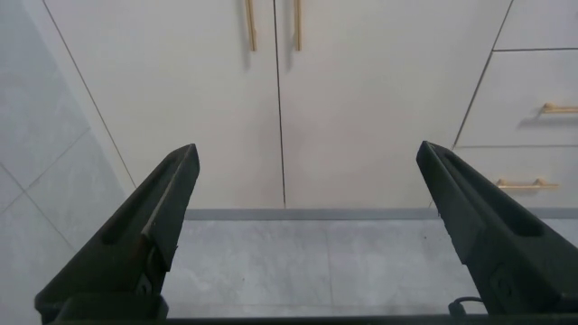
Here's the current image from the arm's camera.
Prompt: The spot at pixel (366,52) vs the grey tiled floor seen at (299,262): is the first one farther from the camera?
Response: no

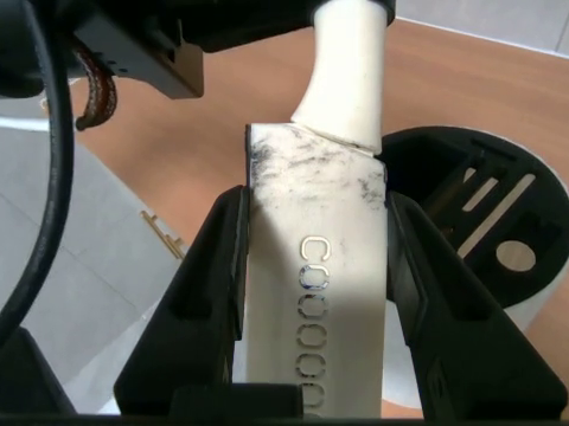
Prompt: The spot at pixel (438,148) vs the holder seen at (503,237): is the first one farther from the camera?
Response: yes

